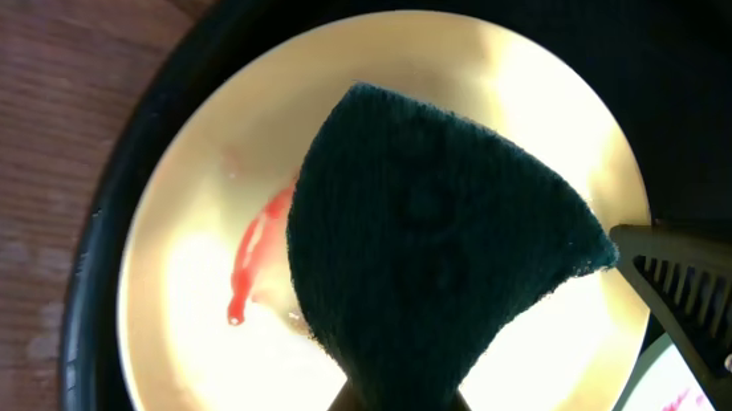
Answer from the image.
is the yellow plate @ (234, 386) on the gripper's right side
True or false? false
Determine whether the sponge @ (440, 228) is within 1 inch of the end-effector fingertips. True or false? false
